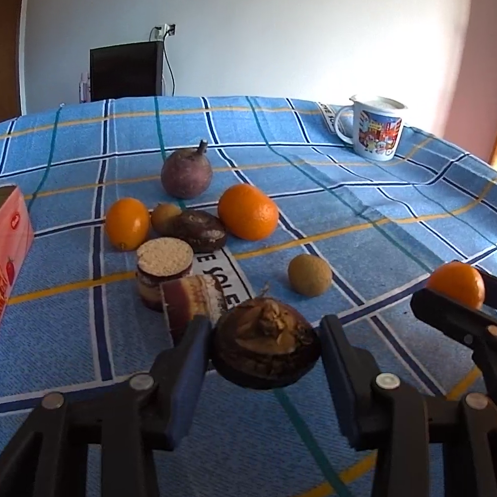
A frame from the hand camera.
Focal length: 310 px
Operator: Would you say the orange located at (246, 211) is narrower than 0.9 inches?
[A] No
[B] Yes
Robot: A
Operator: Where the orange located at (246, 211) is the reference, is the mug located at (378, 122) right or left of it in the photo?
[A] right
[B] left
Robot: A
Operator: Thinking about the mug, would the orange located at (246, 211) need to go farther away from the camera or closer to the camera to end up in the same spot?
[A] closer
[B] farther
Robot: B
Operator: Taking the mug as the starting point, is the orange located at (246, 211) up or down in the frame?
[A] up
[B] down
Robot: B
